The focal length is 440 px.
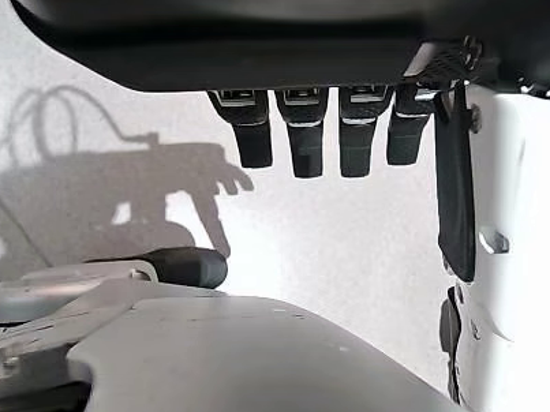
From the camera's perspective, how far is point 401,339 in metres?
0.620

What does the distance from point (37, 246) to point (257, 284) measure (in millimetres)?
267

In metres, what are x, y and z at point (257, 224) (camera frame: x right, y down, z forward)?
(-0.022, 0.025, 0.603)

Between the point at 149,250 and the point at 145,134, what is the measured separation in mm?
148

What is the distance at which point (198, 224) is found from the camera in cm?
59.4

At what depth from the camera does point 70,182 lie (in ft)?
1.895

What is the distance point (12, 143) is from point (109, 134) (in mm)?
107

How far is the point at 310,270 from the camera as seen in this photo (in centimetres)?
60.9

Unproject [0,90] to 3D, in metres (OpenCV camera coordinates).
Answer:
(-0.322, -0.137, 0.572)

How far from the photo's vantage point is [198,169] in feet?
1.960

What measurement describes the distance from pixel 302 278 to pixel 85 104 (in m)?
0.352

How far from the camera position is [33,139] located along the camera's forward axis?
574 mm

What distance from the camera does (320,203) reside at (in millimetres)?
617

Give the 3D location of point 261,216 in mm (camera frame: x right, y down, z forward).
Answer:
(-17, 14, 605)

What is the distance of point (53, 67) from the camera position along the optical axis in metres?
0.579

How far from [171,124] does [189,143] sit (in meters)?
0.033

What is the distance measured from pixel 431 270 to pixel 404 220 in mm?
85

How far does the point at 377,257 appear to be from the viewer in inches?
24.51
